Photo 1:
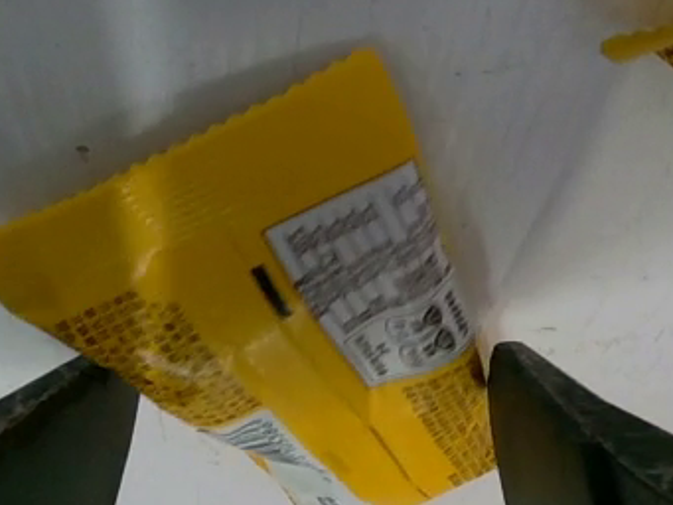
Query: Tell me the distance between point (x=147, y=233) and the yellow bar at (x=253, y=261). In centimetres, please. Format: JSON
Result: {"answer_cm": 1.5}
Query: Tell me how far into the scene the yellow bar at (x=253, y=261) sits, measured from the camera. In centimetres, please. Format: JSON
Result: {"answer_cm": 10.8}
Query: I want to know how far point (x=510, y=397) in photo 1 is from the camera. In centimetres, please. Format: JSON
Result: {"answer_cm": 12.2}
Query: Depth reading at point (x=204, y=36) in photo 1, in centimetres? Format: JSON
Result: {"answer_cm": 9.4}
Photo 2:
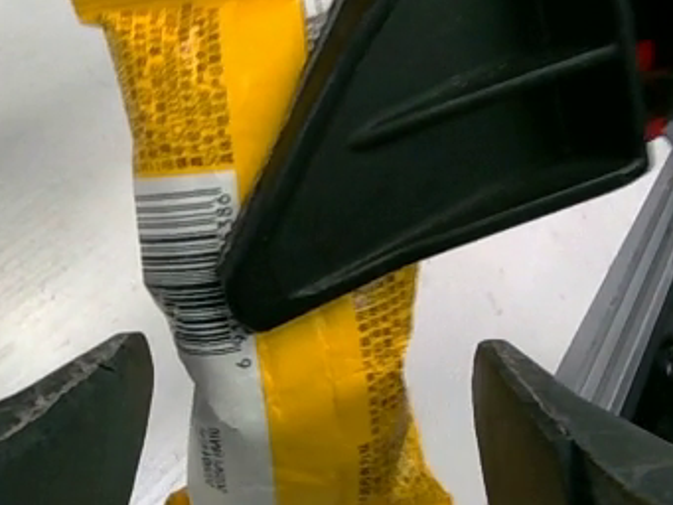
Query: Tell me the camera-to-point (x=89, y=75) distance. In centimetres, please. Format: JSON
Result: {"answer_cm": 35.8}
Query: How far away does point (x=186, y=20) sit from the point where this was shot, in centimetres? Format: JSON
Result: {"answer_cm": 12.4}
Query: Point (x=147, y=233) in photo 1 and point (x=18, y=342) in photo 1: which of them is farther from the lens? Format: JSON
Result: {"answer": "point (x=18, y=342) in photo 1"}
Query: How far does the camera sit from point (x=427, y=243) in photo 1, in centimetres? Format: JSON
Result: {"answer_cm": 11.3}
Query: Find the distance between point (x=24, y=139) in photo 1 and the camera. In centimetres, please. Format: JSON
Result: {"answer_cm": 10.2}
